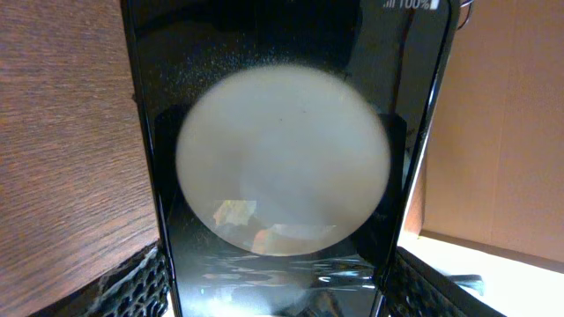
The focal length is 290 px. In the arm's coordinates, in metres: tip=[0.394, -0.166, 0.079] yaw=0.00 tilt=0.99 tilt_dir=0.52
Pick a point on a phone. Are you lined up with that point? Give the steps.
Phone: at (374, 42)
Where the gripper would land, going straight down: (279, 260)
Offset right in the picture ≈ -0.011 m, ignoring height (the point only appears right of the landing spot because of the viewpoint)
Offset up in the picture ≈ 0.061 m
Picture right, in the arm's axes = (cos(yaw), sin(yaw)) = (cos(0.00), sin(0.00)) = (1.000, 0.000)
Picture up, in the arm's axes = (-sin(yaw), cos(yaw)) = (0.000, 1.000)
Move = offset right × picture right + offset up × picture up = -0.011 × (1.000, 0.000) + 0.061 × (0.000, 1.000) = (-0.011, 0.061) m
Goal = tip + move = (0.394, -0.166) + (-0.011, 0.061) = (0.383, -0.105) m
Distance to move = √((-0.011)² + 0.061²) = 0.062 m
Lined up (within 0.02 m)? 0.062 ≥ 0.02, so no
